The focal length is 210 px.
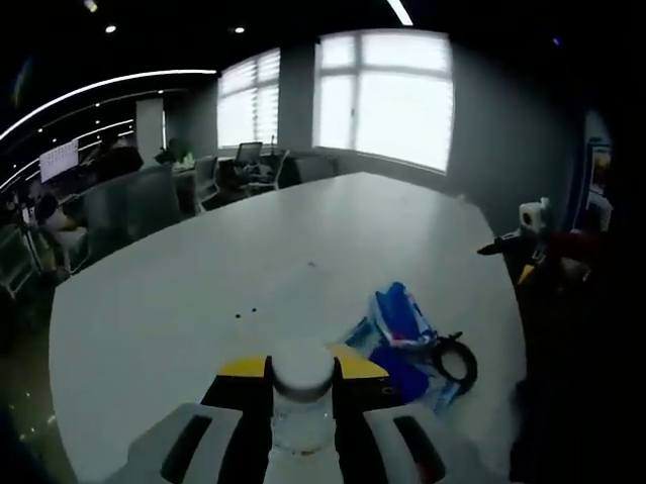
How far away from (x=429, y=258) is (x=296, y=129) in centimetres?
279.6

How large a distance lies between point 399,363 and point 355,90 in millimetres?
2698

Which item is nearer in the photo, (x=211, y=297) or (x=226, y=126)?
(x=211, y=297)

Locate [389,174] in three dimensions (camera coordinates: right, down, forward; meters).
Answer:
(0.752, -0.769, 2.257)

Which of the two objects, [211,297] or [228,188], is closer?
[211,297]

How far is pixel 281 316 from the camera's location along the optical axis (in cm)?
36.5

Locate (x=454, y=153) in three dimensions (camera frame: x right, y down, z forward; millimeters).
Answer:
(1338, -922, 1748)

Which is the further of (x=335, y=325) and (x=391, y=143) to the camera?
(x=391, y=143)

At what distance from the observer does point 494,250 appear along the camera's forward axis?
0.38 m

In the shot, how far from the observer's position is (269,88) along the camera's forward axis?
2649 mm

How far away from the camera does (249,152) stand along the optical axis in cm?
260.8

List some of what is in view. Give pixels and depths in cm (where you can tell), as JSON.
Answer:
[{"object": "clear plastic bottle", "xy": [301, 399]}, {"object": "white tabletop", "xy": [203, 294], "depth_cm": 39.8}]

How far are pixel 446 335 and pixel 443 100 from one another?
231.7 cm

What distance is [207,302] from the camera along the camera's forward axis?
0.38m

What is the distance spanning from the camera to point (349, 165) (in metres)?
2.51

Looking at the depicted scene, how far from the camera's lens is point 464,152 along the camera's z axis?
1.68 m

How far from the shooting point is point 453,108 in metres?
1.55

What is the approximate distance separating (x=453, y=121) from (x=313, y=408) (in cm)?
241.4
